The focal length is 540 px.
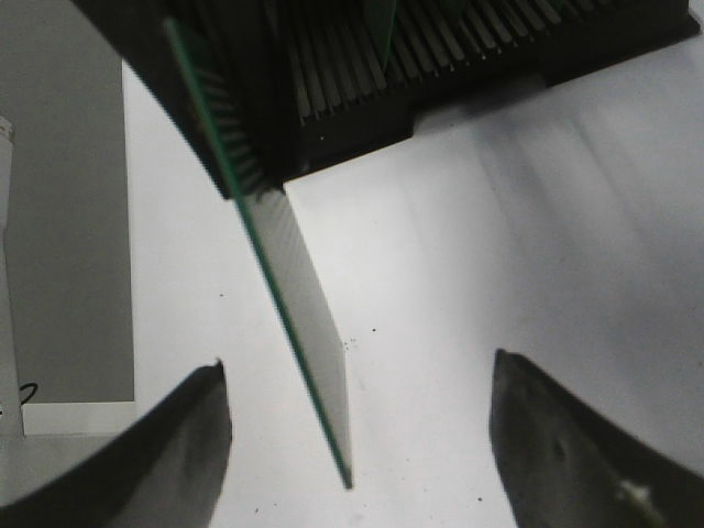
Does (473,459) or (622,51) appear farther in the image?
(622,51)

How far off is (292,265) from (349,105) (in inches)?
8.86

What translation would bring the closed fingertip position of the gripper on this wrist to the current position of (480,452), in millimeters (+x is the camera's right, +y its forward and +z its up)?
(56, 130, -59)

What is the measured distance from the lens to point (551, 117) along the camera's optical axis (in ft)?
1.047

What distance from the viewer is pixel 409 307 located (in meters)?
0.286

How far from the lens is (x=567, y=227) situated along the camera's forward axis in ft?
0.938

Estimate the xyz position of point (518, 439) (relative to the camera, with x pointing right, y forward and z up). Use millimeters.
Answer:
(31, 99, -34)

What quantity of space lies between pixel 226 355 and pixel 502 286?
0.153m

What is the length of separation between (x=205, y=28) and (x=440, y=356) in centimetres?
20.7

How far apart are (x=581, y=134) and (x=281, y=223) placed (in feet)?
0.815

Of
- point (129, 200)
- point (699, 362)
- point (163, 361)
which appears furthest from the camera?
point (129, 200)

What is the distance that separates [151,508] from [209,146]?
0.212 ft

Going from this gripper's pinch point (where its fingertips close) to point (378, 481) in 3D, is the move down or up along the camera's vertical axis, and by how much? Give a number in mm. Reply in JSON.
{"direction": "down", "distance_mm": 74}

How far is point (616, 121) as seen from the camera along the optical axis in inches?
12.10

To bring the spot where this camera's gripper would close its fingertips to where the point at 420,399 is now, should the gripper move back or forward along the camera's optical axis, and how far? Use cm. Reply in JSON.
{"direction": "forward", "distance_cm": 14.7}

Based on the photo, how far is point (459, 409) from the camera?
0.844 ft

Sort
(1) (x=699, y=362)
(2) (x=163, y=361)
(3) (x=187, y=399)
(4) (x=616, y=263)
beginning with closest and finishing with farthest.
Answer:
(3) (x=187, y=399)
(1) (x=699, y=362)
(4) (x=616, y=263)
(2) (x=163, y=361)

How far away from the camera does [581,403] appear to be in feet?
0.301

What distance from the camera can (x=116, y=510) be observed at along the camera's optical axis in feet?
0.218

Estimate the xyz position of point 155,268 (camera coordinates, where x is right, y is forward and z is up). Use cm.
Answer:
(-12.0, 33.7, -1.1)

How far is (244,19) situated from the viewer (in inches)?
3.83

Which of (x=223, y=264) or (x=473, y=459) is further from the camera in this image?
(x=223, y=264)

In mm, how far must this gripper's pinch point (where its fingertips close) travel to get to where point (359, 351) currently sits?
167

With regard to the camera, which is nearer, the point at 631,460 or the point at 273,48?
the point at 631,460

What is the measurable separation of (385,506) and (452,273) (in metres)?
0.119

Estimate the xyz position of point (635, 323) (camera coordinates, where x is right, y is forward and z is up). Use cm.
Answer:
(13.4, 25.6, -3.4)

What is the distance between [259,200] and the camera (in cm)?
9.9
